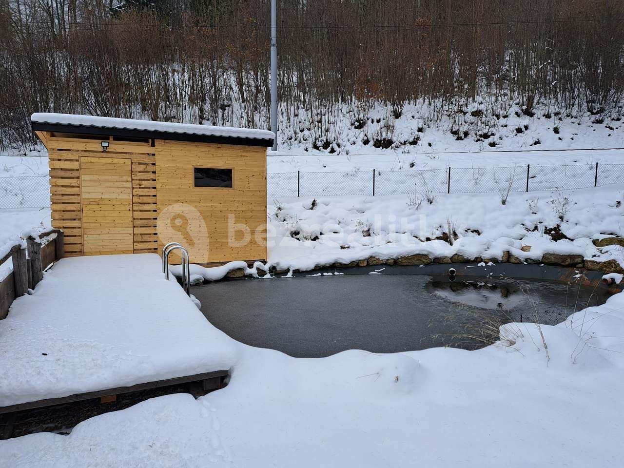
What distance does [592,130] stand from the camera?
19156 mm

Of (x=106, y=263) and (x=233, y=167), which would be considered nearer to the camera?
(x=106, y=263)

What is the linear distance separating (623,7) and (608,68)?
310cm

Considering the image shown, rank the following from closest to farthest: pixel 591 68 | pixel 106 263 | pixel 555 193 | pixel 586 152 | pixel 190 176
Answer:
pixel 106 263 → pixel 190 176 → pixel 555 193 → pixel 586 152 → pixel 591 68

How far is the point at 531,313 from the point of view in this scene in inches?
289

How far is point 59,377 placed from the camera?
11.5 ft

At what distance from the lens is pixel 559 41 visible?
20984mm

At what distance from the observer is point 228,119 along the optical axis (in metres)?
21.0

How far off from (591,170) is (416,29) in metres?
11.9

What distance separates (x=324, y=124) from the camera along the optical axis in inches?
811

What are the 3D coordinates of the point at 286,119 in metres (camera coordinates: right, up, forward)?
(-1.32, 5.91, 21.22)

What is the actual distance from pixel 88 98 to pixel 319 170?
12.3m

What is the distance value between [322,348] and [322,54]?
19213mm

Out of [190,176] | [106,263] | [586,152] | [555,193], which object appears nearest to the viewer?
[106,263]

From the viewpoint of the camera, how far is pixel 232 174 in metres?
10.1

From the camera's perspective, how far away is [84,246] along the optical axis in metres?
8.72

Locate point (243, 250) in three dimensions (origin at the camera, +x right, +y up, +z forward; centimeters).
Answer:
(-172, -41, 1037)

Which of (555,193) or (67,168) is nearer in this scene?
(67,168)

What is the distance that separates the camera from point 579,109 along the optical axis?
2036 centimetres

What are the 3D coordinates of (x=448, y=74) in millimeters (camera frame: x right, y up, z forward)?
(7002, 8151, 21109)

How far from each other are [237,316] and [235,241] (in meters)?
3.45

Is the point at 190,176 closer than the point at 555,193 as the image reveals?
Yes

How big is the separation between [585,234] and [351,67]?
14539 millimetres
